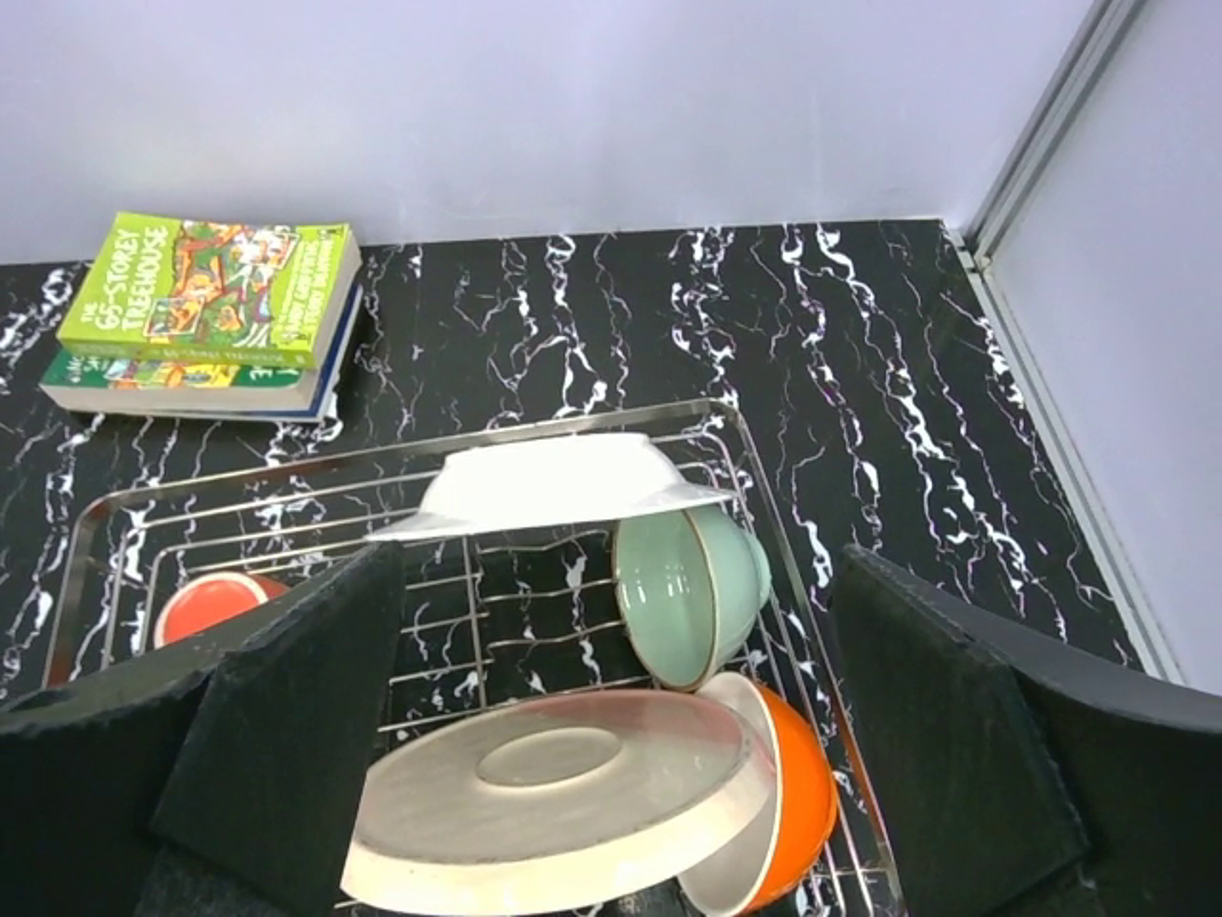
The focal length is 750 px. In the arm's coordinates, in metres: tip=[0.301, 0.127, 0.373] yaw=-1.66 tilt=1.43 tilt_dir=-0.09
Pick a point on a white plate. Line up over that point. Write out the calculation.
White plate: at (554, 482)
Going straight down, the gripper lands at: (621, 767)
Gap right in the picture: about -0.030 m
Gap up in the picture: about 0.125 m
Picture right, in the arm's axes = (cos(yaw), sin(yaw)) = (cos(-1.66), sin(-1.66)) = (-0.089, -0.996)
Picture up, in the arm's axes = (-sin(yaw), cos(yaw)) = (0.996, -0.089)
Move = gap right * picture right + gap up * picture up = -0.030 * (-0.089, -0.996) + 0.125 * (0.996, -0.089) = (0.127, 0.019) m
New position = tip + move = (0.301, 0.127) + (0.127, 0.019) = (0.428, 0.146) m
Length of the move = sqrt(0.127^2 + 0.019^2) = 0.128 m
Lined up already (within 0.02 m)? 0.128 >= 0.02, so no
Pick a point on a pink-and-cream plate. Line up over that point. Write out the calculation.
Pink-and-cream plate: at (554, 793)
Going straight down, the gripper lands at: (621, 767)
Gap right in the picture: about -0.028 m
Gap up in the picture: about -0.012 m
Picture right, in the arm's axes = (cos(yaw), sin(yaw)) = (cos(-1.66), sin(-1.66)) = (-0.089, -0.996)
Picture up, in the arm's axes = (-sin(yaw), cos(yaw)) = (0.996, -0.089)
Move = gap right * picture right + gap up * picture up = -0.028 * (-0.089, -0.996) + (-0.012) * (0.996, -0.089) = (-0.009, 0.029) m
New position = tip + move = (0.301, 0.127) + (-0.009, 0.029) = (0.292, 0.156) m
Length of the move = sqrt((-0.009)^2 + 0.029^2) = 0.030 m
Lined up already (within 0.02 m)? 0.030 >= 0.02, so no
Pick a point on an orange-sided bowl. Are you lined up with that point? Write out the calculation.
Orange-sided bowl: at (793, 803)
Going straight down, the gripper lands at: (621, 767)
Gap right in the picture: about 0.079 m
Gap up in the picture: about -0.012 m
Picture right, in the arm's axes = (cos(yaw), sin(yaw)) = (cos(-1.66), sin(-1.66)) = (-0.089, -0.996)
Picture up, in the arm's axes = (-sin(yaw), cos(yaw)) = (0.996, -0.089)
Move = gap right * picture right + gap up * picture up = 0.079 * (-0.089, -0.996) + (-0.012) * (0.996, -0.089) = (-0.019, -0.078) m
New position = tip + move = (0.301, 0.127) + (-0.019, -0.078) = (0.282, 0.049) m
Length of the move = sqrt((-0.019)^2 + (-0.078)^2) = 0.080 m
Lined up (within 0.02 m)? 0.080 >= 0.02, so no
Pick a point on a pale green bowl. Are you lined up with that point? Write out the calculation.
Pale green bowl: at (688, 593)
Going straight down, the gripper lands at: (621, 767)
Gap right in the picture: about 0.042 m
Gap up in the picture: about 0.118 m
Picture right, in the arm's axes = (cos(yaw), sin(yaw)) = (cos(-1.66), sin(-1.66)) = (-0.089, -0.996)
Picture up, in the arm's axes = (-sin(yaw), cos(yaw)) = (0.996, -0.089)
Move = gap right * picture right + gap up * picture up = 0.042 * (-0.089, -0.996) + 0.118 * (0.996, -0.089) = (0.114, -0.052) m
New position = tip + move = (0.301, 0.127) + (0.114, -0.052) = (0.415, 0.075) m
Length of the move = sqrt(0.114^2 + (-0.052)^2) = 0.125 m
Lined up (within 0.02 m)? 0.125 >= 0.02, so no
